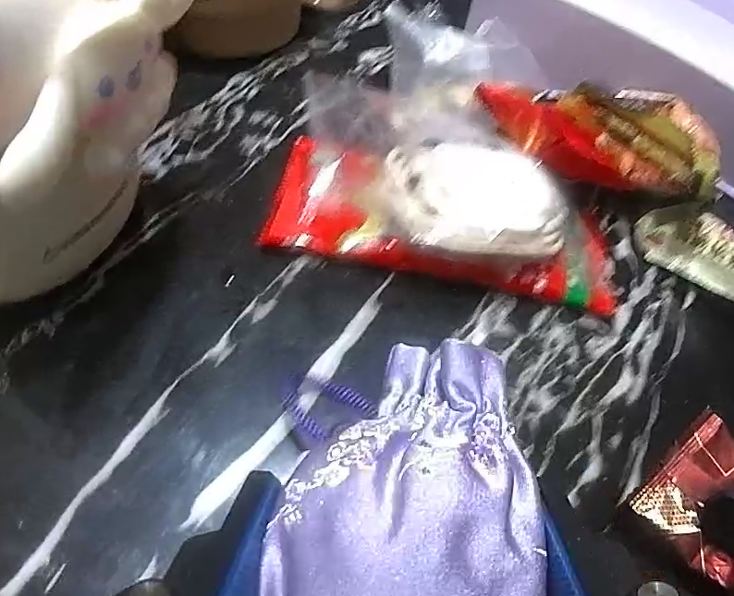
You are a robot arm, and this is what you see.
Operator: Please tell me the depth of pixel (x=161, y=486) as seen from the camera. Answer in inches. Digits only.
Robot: 5.9
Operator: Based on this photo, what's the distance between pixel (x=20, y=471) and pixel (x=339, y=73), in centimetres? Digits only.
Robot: 23.6
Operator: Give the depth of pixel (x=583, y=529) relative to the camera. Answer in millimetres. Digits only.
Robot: 91
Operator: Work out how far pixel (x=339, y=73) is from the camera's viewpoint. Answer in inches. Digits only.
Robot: 11.1
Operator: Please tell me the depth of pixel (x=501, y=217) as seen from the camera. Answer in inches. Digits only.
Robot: 7.4
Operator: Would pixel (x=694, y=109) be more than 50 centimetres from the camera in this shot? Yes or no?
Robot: no
